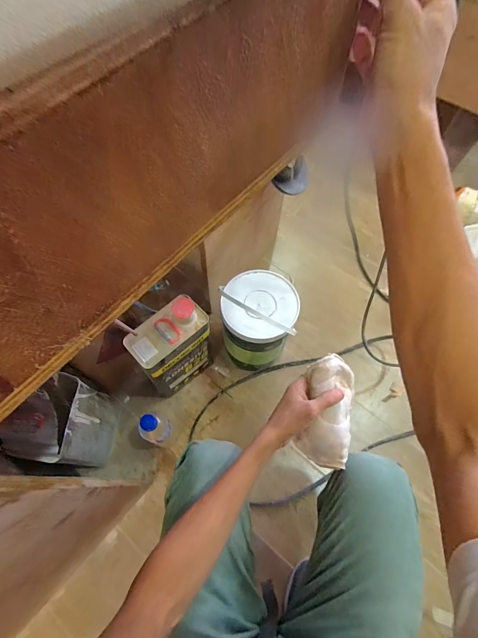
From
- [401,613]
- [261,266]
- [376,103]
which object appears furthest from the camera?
[261,266]

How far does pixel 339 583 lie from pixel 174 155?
522mm

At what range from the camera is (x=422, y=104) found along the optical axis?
271mm

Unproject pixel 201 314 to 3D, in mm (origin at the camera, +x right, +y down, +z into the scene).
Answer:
(-79, -3, 653)

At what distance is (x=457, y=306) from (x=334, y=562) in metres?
0.38

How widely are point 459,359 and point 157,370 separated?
1.659 ft

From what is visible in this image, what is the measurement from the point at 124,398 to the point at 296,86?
0.74 m

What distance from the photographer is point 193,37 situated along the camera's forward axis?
19.1 centimetres

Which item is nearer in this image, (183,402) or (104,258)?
(104,258)

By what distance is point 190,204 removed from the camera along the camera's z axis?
263 mm

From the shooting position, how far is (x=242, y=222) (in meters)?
0.79

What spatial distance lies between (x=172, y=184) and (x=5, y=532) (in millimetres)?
361

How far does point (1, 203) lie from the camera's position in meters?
0.15

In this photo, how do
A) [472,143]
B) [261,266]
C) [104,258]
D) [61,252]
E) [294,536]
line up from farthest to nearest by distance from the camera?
[472,143], [261,266], [294,536], [104,258], [61,252]

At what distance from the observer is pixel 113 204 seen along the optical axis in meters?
0.20

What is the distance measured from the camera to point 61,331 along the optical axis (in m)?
0.22

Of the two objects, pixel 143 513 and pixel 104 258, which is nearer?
pixel 104 258

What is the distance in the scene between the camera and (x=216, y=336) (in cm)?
89.1

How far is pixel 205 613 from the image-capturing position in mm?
369

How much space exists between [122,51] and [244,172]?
0.496 ft

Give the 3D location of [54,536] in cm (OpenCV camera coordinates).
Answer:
(-26.6, 31.5, 40.7)

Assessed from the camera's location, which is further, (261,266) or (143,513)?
(261,266)

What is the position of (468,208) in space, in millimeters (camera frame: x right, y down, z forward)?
(609, -284, 924)
